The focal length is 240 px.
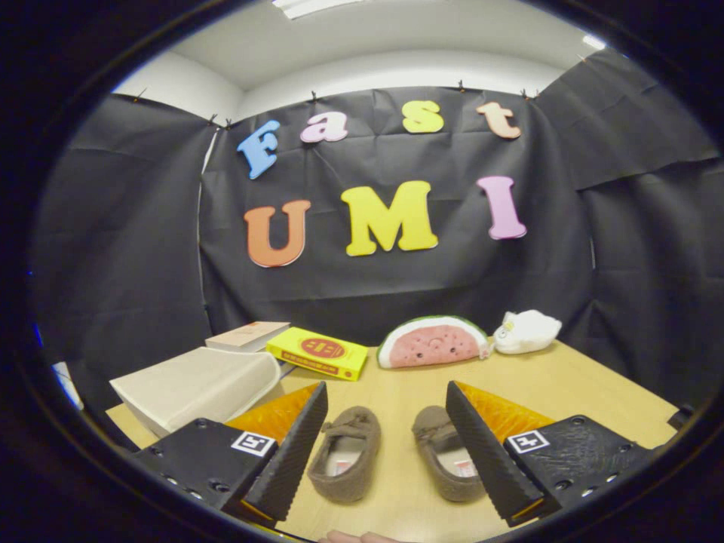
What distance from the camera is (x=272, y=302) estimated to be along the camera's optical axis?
996mm

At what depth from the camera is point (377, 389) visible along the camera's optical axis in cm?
48.9

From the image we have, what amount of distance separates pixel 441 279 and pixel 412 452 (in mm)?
710

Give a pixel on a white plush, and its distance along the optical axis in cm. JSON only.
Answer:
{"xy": [525, 332], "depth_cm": 50.7}

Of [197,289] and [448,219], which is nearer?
[448,219]

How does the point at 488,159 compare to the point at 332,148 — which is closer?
the point at 488,159

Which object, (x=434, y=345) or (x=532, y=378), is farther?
(x=434, y=345)

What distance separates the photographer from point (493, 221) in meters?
0.824

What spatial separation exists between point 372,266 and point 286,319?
1.468 feet

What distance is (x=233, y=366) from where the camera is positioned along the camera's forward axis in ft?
1.138

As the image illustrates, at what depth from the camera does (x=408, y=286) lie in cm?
89.3

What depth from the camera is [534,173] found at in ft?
2.529

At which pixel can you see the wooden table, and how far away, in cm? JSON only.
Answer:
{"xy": [584, 377], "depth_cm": 30.3}

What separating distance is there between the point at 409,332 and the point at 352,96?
1.312 meters

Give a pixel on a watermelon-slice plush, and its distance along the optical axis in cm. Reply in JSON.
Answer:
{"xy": [433, 343], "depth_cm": 57.5}

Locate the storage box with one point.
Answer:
[199, 385]

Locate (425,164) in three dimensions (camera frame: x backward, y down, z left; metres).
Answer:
(-0.889, -0.513, -0.248)

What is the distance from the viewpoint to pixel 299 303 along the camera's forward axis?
3.194ft

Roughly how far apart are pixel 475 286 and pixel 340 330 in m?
0.562

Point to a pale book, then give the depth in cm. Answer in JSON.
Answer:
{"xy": [248, 335], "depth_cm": 64.1}

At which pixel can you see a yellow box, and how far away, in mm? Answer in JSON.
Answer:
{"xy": [318, 352], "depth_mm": 600}

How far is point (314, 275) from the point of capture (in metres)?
0.969

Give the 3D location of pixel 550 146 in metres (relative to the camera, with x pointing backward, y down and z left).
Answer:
(-0.719, -0.692, -0.845)
